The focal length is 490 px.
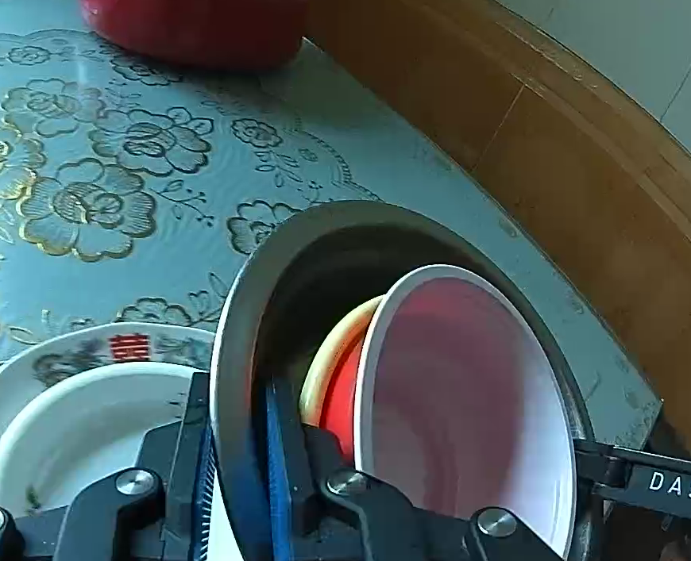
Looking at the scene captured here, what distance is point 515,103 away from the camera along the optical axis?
46.92 inches

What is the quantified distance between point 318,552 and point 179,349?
19.8 centimetres

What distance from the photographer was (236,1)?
0.515 m

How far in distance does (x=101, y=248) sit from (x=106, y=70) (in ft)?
0.968

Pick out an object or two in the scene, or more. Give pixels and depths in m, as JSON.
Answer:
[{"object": "metal basin", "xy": [392, 225], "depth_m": 0.174}, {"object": "floral plates", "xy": [55, 419], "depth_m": 0.195}]

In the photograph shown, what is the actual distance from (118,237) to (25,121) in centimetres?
18.1

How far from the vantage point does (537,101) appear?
1.149 metres

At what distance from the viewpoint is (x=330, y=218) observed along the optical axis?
155 millimetres

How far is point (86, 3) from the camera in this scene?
0.498 metres

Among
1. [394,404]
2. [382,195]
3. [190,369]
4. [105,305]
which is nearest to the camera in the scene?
[394,404]

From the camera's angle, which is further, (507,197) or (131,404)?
(507,197)

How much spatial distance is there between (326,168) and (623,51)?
930 mm

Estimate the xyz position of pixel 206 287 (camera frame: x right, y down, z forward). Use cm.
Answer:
(-9.9, 0.6, 33.9)

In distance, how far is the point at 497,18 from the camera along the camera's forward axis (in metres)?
1.149

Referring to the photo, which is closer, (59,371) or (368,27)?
(59,371)

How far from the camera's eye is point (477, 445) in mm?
184

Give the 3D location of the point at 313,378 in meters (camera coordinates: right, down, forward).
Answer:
(-0.008, 0.025, 0.123)

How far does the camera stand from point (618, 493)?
13.4 centimetres
